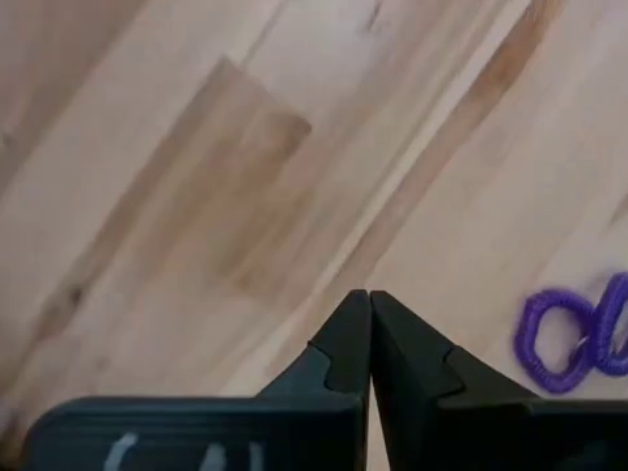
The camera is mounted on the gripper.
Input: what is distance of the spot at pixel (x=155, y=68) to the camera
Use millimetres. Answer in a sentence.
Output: Along the camera's viewing axis, the spot at pixel (x=155, y=68) is 166 millimetres out.
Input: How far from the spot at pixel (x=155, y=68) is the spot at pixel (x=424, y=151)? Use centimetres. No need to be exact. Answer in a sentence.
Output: The distance separating the spot at pixel (x=424, y=151) and the spot at pixel (x=155, y=68) is roughly 12 centimetres.
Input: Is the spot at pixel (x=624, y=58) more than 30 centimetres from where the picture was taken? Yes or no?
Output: no
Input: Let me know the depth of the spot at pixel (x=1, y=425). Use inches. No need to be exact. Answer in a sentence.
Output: The distance between the lens and the spot at pixel (x=1, y=425) is 7 inches.
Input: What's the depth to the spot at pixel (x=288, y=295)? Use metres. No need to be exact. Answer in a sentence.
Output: The spot at pixel (x=288, y=295) appears at a camera distance of 0.19 metres.
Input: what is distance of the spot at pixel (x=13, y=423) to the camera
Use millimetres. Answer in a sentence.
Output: The camera is separated from the spot at pixel (x=13, y=423) by 178 millimetres.
